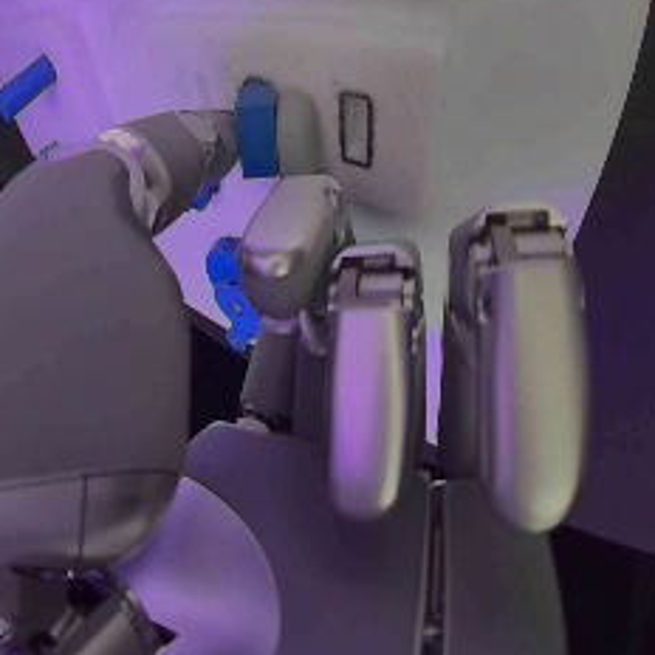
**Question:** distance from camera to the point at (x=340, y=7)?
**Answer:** Close to 9.6 cm.

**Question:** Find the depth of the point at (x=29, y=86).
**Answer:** The depth is 14.9 cm.

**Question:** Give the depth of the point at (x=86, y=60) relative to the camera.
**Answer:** The point at (x=86, y=60) sits about 15.2 cm away.

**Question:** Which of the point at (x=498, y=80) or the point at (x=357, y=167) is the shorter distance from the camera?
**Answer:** The point at (x=498, y=80), I think.

